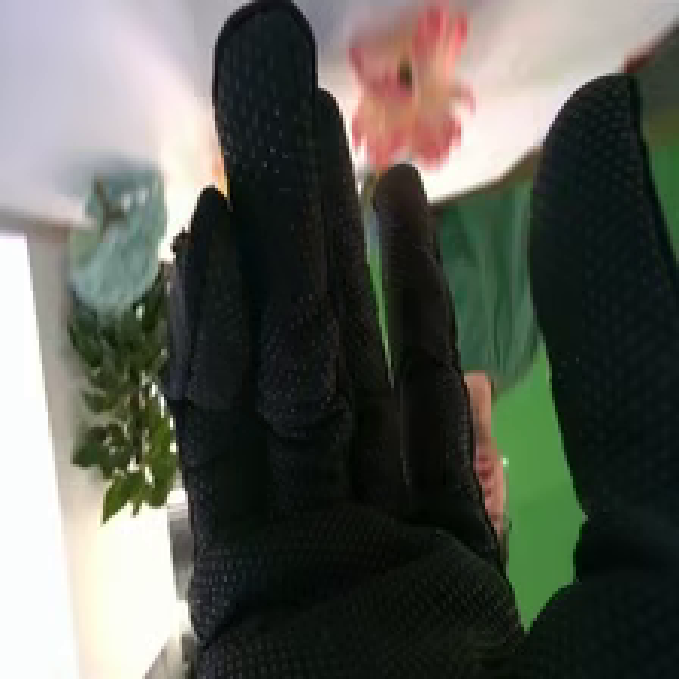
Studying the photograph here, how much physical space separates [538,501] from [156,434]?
7.750 feet

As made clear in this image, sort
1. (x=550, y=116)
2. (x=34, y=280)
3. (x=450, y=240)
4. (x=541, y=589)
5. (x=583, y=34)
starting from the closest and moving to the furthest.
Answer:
1. (x=583, y=34)
2. (x=550, y=116)
3. (x=450, y=240)
4. (x=541, y=589)
5. (x=34, y=280)

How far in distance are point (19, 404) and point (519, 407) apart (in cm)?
267.1

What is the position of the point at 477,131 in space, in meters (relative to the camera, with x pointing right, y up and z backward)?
(0.088, 0.075, -0.223)

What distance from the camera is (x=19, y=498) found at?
196.0 cm

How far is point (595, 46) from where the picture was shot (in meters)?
0.15

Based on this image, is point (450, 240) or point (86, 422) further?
point (86, 422)

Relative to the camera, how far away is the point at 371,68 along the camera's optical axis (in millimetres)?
114

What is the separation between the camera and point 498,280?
835mm

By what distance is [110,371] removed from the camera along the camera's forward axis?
236.3 cm

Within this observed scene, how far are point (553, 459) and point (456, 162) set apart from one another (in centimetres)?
128.9

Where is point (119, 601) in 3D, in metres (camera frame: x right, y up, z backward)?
(-1.451, -0.969, -2.207)

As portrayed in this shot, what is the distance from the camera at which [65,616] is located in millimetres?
1987

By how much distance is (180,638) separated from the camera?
2.51 meters

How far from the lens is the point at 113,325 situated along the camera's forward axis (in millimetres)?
2366

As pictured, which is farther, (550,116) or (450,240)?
(450,240)

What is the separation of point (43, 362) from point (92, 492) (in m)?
0.54

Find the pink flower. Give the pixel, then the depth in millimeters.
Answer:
[413, 92], 108 millimeters
